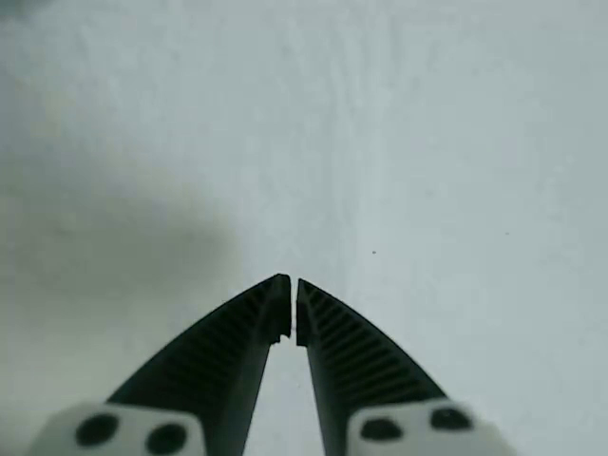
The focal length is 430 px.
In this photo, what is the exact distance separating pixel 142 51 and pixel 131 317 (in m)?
0.09

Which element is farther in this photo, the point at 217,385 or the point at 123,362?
the point at 123,362

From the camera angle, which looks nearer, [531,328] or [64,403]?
[64,403]

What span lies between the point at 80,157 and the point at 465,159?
14.3cm

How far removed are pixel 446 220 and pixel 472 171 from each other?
0.074ft

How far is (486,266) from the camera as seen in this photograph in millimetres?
174

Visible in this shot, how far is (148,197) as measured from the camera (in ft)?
0.50

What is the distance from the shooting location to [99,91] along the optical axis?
14.9cm

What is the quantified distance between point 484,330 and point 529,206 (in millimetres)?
54

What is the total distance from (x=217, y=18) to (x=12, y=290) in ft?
0.39

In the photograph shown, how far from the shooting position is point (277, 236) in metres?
0.16

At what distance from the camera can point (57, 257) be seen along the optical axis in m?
0.15

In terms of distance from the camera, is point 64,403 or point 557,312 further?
point 557,312

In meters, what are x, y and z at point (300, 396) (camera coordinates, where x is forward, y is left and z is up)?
(0.162, 0.005, -0.063)

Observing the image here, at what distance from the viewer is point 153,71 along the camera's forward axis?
0.15 meters

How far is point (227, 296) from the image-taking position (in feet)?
0.52

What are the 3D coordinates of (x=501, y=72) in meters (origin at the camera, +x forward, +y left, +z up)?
(0.174, -0.076, 0.063)

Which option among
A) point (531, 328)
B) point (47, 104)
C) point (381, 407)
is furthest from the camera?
point (531, 328)

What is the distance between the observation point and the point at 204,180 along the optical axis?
155 mm

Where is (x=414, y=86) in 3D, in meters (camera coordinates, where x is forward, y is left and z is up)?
(0.168, -0.039, 0.055)

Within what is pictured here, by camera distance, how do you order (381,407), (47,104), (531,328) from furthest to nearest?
(531,328)
(47,104)
(381,407)

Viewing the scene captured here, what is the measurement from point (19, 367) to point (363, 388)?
127 millimetres

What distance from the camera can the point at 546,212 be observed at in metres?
0.18
